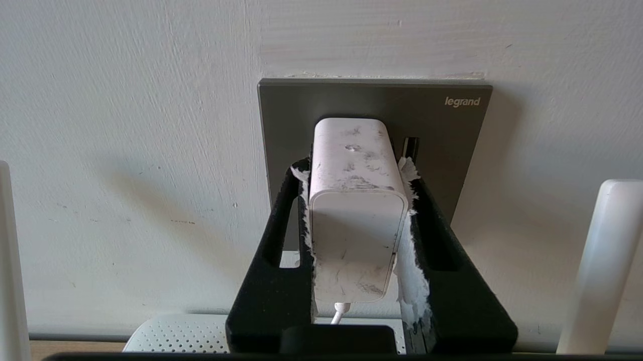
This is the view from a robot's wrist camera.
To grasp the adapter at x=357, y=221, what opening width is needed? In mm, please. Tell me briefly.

For the adapter at x=357, y=221, the width is 29 mm.

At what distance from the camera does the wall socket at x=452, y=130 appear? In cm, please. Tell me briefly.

The depth of the wall socket at x=452, y=130 is 13.9 cm.

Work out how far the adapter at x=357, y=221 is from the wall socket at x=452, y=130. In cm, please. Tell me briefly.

The distance separating the adapter at x=357, y=221 and the wall socket at x=452, y=130 is roughly 6.8 cm.

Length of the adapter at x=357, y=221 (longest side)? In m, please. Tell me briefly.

In real life, the adapter at x=357, y=221 is about 0.072 m long.

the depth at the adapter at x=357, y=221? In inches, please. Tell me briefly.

Along the camera's viewing axis, the adapter at x=357, y=221 is 4.0 in out.

